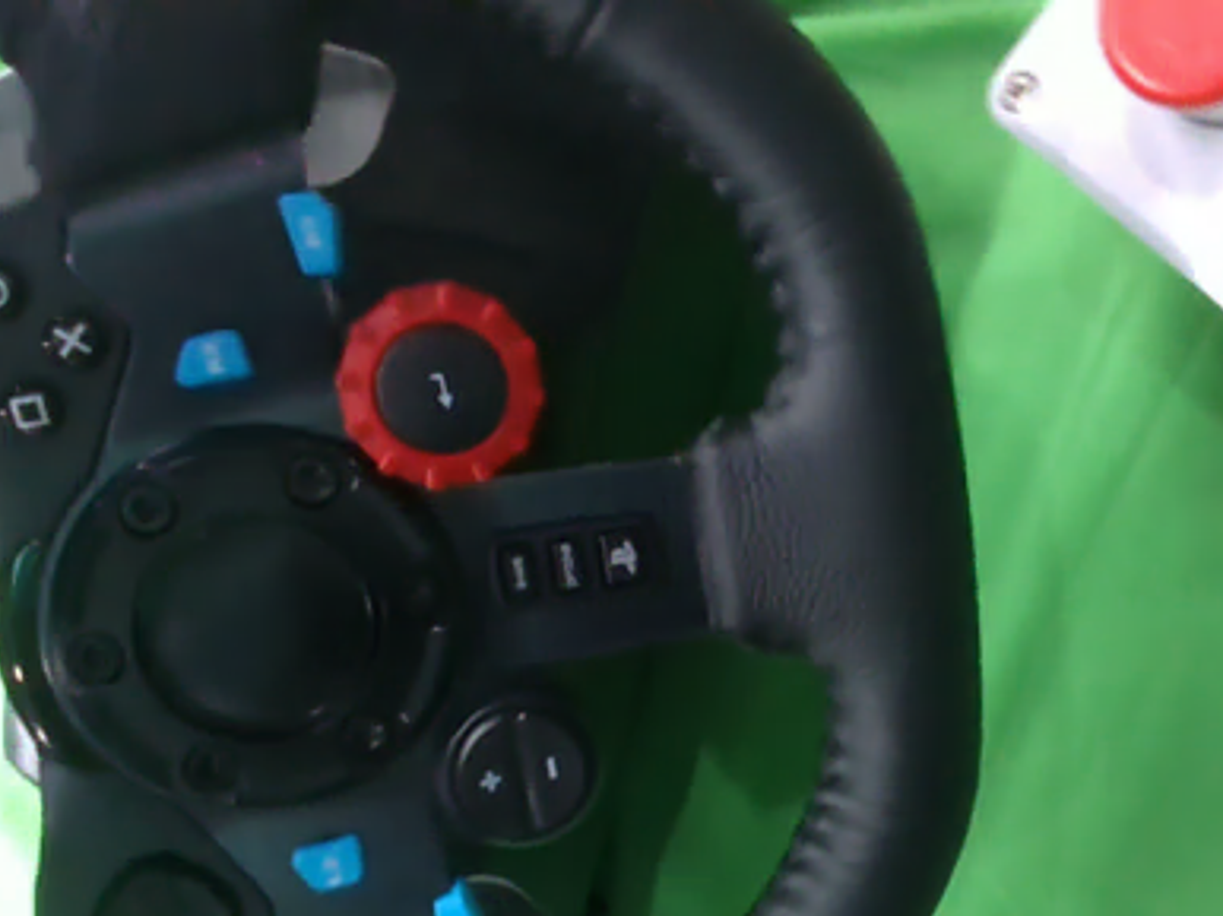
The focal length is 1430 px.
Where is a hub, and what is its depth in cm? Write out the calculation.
Position in the image: (251, 619)
Edge pixels: (41, 592), (451, 636)
Apparent span = sqrt((451 - 41)^2 + (636 - 592)^2) = 412 px
Physical span ≈ 7.1 cm
Depth = focal length * physical span / apparent span = 1430 * 7.1 / 412 = 24.6 cm
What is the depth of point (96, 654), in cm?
25.1
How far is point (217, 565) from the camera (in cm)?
25.1
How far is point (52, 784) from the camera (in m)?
0.260
